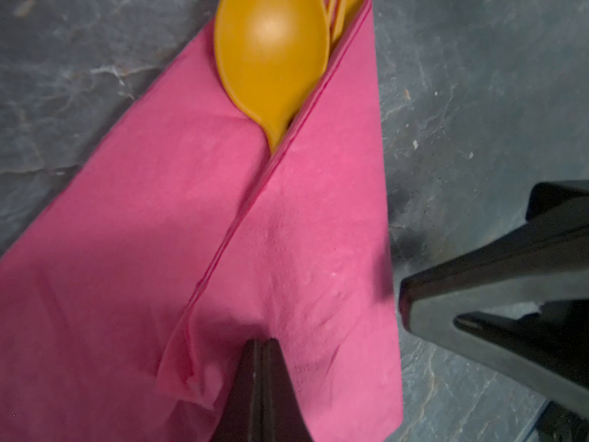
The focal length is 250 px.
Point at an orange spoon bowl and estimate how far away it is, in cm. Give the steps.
Location: (271, 65)
Edges: (220, 76), (320, 76)
Size in pixels = 320 - 220 = 100 px
True size ≈ 3.6 cm
Distance = focal length * true size / size in pixels = 250 * 3.6 / 100 = 9.0 cm
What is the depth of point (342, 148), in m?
0.097
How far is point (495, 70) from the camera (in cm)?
16.2
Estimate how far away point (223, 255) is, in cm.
8.5
